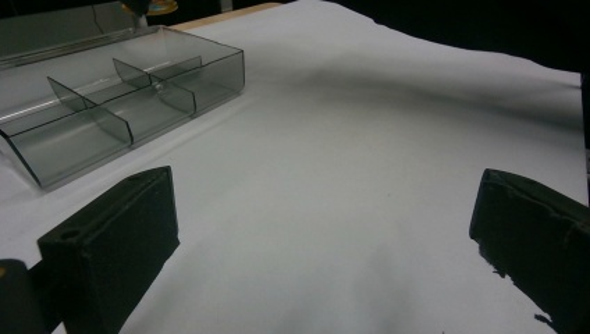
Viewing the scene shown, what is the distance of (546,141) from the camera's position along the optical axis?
26.0 centimetres

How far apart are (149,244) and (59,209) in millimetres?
145

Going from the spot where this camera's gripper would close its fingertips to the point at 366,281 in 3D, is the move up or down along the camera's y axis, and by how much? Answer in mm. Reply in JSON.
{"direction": "down", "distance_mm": 51}

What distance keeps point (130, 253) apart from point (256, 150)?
16.6 cm

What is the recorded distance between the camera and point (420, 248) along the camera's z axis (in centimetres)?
17.0

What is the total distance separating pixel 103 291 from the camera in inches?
2.47

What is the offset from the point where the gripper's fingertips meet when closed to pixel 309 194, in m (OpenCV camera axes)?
(0.000, 0.010, 0.086)

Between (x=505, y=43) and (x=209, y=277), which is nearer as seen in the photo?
(x=209, y=277)

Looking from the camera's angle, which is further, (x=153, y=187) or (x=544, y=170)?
(x=544, y=170)

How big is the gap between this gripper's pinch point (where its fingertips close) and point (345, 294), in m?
0.066

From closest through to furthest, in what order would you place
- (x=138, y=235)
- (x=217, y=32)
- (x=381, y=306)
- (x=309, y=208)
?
(x=138, y=235) → (x=381, y=306) → (x=309, y=208) → (x=217, y=32)

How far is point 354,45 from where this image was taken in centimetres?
43.6

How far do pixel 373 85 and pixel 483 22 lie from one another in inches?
4.41

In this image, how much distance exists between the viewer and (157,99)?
0.224 metres

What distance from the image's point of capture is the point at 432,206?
19.5cm

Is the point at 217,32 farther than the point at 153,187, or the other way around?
the point at 217,32

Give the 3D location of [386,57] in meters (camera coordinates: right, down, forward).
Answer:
(0.121, -0.146, 0.402)

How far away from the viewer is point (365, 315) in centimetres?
14.0

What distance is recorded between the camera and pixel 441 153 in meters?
0.240

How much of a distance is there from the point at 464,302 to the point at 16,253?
0.229 metres

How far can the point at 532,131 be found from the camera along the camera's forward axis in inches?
10.74

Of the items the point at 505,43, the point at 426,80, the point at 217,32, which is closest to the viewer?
the point at 505,43

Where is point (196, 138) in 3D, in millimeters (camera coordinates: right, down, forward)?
(-79, -23, 243)

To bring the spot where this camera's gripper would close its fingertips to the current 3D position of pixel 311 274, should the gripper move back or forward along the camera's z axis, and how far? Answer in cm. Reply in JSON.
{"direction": "forward", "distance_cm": 4.1}

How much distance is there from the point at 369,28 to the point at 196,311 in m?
0.503

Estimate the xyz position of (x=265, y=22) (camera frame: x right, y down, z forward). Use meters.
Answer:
(-0.051, -0.242, 0.504)

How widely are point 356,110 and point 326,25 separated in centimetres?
28.8
